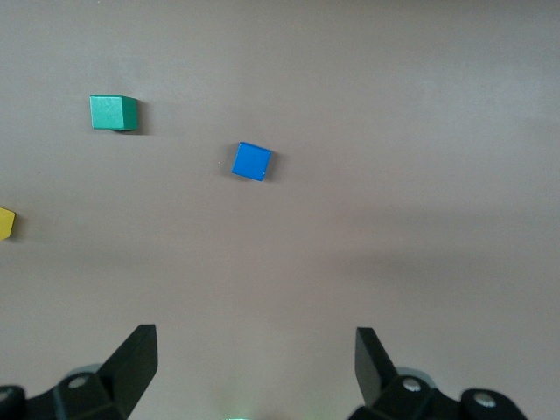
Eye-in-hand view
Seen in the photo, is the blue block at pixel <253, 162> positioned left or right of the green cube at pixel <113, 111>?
right

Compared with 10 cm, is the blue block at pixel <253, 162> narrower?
yes

